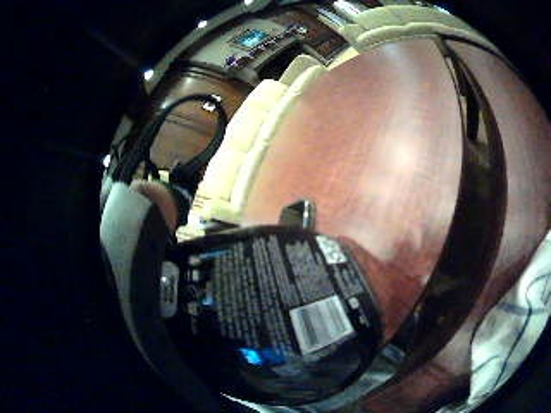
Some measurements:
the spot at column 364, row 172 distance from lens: 140mm
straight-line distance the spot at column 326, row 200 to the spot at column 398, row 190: 89mm
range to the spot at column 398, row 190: 107mm
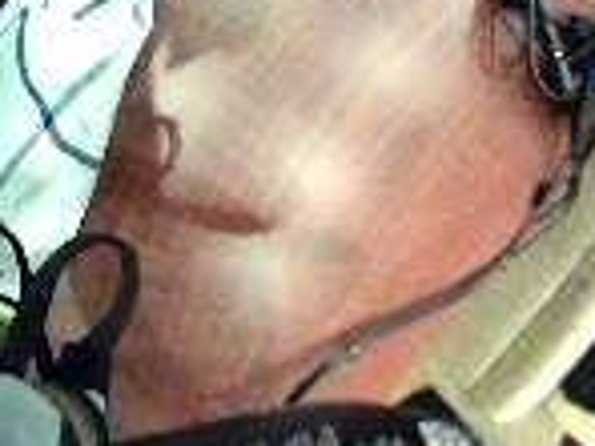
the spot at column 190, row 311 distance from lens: 181mm
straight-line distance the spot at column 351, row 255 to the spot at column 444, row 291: 103mm
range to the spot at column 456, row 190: 198mm
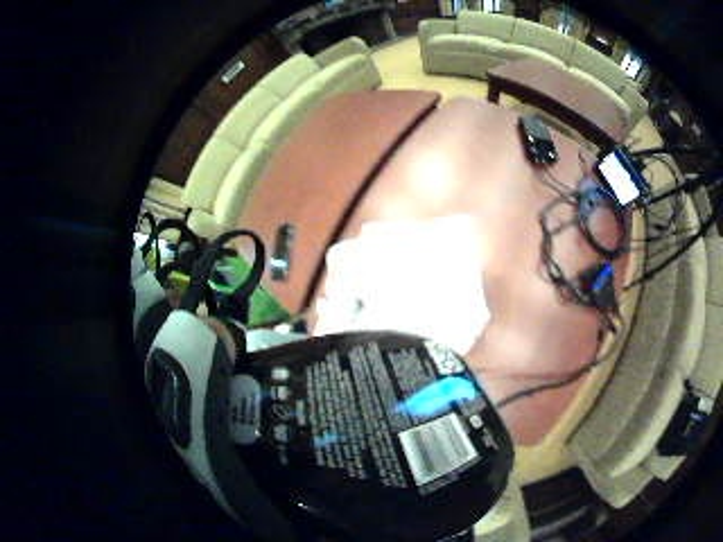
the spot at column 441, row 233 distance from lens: 311mm
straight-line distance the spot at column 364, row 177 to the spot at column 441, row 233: 219mm
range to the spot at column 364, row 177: 357mm
